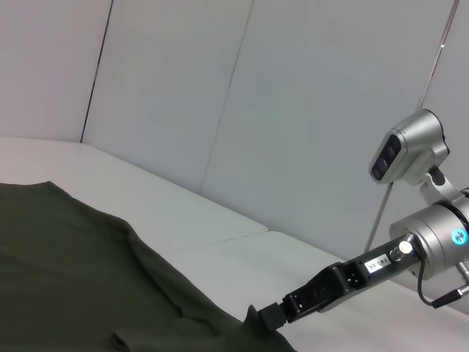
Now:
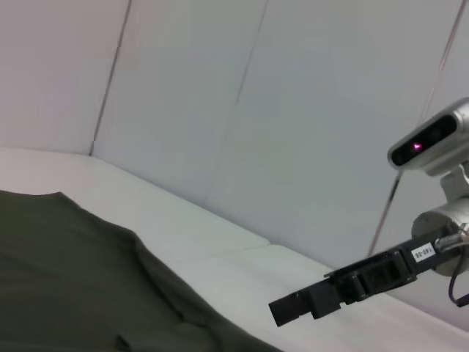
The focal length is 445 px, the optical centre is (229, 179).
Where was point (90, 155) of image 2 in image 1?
[81, 141]
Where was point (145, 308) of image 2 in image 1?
[140, 303]
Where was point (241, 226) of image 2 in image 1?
[238, 212]
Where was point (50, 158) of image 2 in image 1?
[39, 146]
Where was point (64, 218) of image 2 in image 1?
[54, 208]
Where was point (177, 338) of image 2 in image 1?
[175, 335]
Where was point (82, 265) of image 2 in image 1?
[73, 259]
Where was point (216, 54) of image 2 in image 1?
[209, 35]
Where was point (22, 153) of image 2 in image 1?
[10, 141]
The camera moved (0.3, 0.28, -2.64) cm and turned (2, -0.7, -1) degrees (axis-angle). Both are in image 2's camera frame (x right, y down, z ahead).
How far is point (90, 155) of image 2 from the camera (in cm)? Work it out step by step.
In image 1: (81, 141)
Lens distortion: small
With the camera's turn undone = (81, 141) rotated by (-2, 0.7, 1) degrees = (88, 154)
Parallax in x = 88 - 90 = -2 px, too small to triangulate
Depth by eye ≈ 123.1 cm
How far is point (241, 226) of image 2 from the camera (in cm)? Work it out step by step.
In image 1: (238, 212)
Lens distortion: small
With the camera's turn undone = (238, 212) rotated by (-2, 0.7, 1) degrees = (243, 228)
Parallax in x = 243 - 241 = 2 px, too small to triangulate
Depth by eye ≈ 99.7 cm
